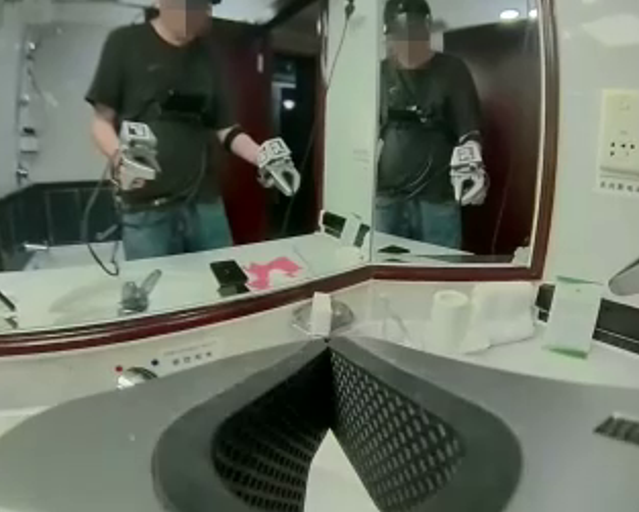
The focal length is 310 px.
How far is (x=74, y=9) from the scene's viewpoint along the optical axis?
130.2 centimetres

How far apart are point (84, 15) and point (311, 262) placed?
7.480ft

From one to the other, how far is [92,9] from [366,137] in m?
2.158

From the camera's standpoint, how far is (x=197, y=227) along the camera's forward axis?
1.062m

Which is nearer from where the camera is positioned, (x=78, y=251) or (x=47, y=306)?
(x=47, y=306)

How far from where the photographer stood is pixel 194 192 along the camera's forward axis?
0.997 m

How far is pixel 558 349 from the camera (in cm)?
52.0

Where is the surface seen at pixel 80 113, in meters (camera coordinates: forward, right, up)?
(1.677, -1.696, 0.911)

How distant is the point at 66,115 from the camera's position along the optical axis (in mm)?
1624

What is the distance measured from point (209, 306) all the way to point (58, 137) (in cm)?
220.6

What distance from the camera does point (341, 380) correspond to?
4.30 inches

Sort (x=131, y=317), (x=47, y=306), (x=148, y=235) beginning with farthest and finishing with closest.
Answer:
(x=148, y=235), (x=47, y=306), (x=131, y=317)

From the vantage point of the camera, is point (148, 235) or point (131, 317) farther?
point (148, 235)

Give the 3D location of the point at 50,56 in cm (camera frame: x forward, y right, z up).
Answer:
(137.3, -184.6, 122.2)

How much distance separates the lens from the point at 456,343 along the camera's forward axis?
555 mm

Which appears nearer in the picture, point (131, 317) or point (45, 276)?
point (131, 317)

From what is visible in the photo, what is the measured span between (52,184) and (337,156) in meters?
2.101

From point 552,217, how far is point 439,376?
2.160 ft

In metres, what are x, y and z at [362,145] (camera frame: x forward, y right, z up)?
(0.992, 0.147, 0.372)

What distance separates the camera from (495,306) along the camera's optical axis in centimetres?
58.6

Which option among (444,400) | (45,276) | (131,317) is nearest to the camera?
(444,400)

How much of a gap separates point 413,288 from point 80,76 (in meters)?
2.419

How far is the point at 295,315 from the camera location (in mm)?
540
